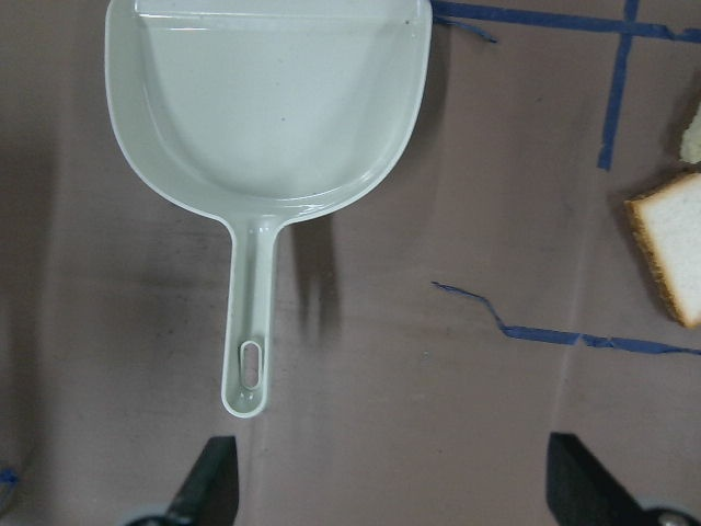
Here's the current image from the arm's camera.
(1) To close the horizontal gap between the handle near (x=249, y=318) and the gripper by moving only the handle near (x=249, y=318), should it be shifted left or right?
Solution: Right.
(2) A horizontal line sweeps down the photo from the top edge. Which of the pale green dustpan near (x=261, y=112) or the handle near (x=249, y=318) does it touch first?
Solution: The pale green dustpan.
